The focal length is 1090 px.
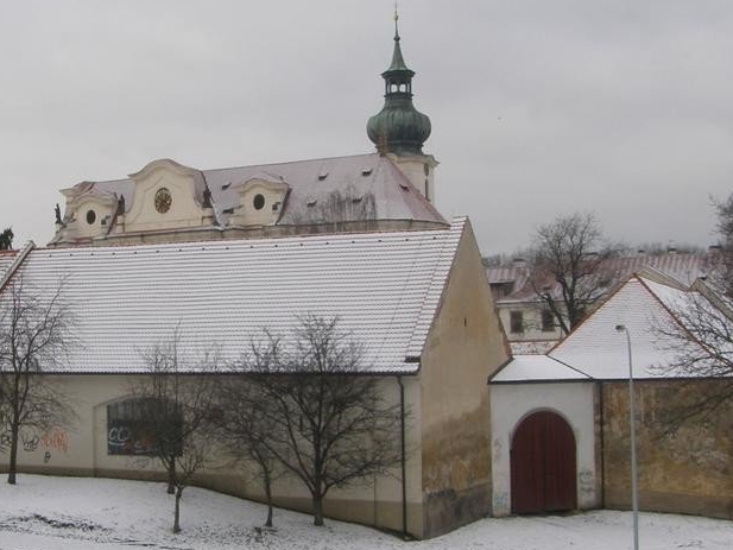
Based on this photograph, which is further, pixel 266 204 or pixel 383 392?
pixel 266 204

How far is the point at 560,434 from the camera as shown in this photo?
32503mm

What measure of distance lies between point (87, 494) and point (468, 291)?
39.5 ft

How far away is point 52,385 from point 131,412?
2.71 m

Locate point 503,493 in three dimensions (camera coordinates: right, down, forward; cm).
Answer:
(392, 631, 3204)

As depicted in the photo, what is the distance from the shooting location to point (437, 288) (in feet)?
97.6

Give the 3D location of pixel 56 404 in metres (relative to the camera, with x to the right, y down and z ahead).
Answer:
(-8.77, 3.66, 30.53)

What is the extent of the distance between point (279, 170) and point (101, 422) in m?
48.7

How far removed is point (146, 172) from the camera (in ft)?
254

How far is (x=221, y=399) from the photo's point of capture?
1082 inches

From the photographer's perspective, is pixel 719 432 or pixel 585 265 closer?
pixel 719 432

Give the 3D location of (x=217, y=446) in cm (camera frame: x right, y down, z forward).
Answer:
(-395, 453, 2889)

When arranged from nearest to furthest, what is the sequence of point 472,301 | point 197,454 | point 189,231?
point 197,454 < point 472,301 < point 189,231

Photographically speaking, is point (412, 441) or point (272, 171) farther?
point (272, 171)

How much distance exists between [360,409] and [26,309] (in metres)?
10.6

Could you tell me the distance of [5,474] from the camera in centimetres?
3101

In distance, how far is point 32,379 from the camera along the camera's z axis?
30.9m

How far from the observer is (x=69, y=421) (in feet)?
101

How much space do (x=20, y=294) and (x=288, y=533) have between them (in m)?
12.8

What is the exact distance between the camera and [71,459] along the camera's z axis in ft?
101

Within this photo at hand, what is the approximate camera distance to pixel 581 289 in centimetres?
7744

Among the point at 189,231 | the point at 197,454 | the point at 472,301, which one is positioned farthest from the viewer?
the point at 189,231

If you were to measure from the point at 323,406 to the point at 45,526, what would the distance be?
284 inches
